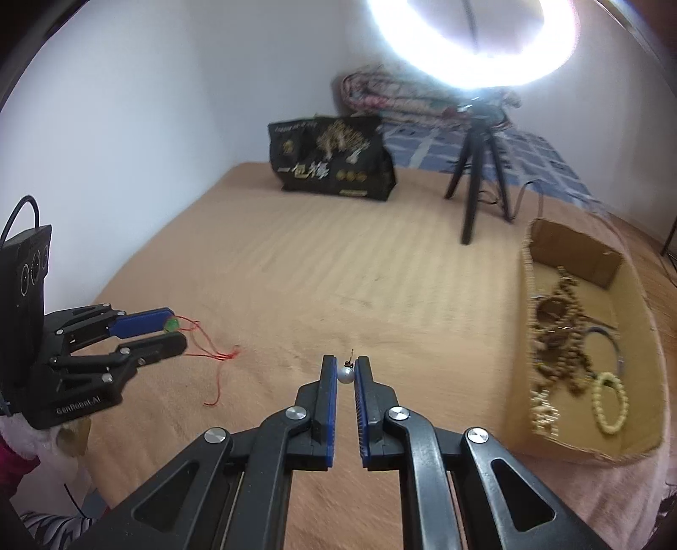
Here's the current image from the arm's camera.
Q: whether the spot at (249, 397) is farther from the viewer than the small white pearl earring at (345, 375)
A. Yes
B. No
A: A.
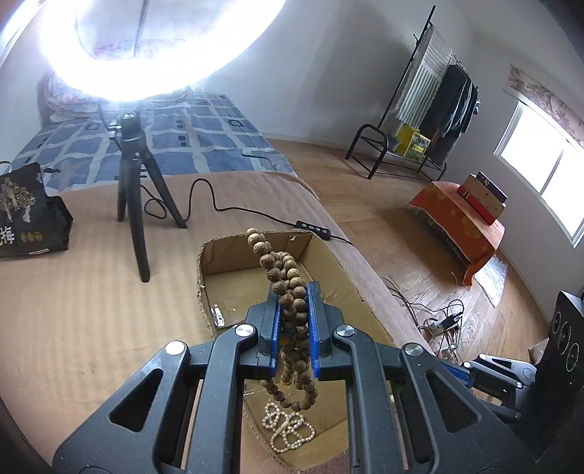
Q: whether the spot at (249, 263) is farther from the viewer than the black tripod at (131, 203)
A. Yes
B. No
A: A.
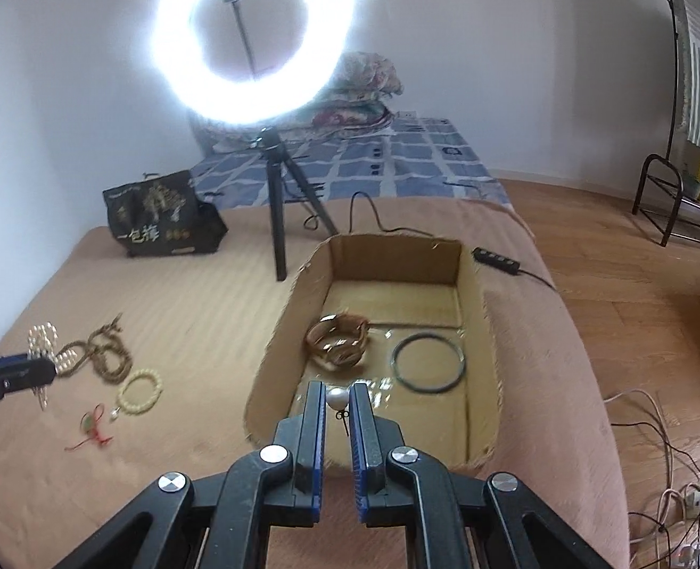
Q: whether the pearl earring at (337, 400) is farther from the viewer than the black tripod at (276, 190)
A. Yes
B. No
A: B.
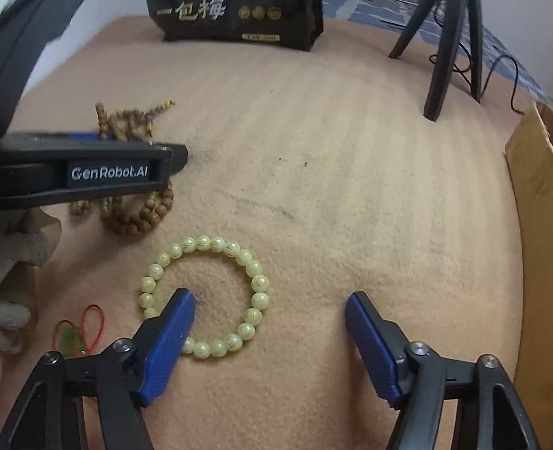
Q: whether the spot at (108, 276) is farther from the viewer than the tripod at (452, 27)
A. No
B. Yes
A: A.
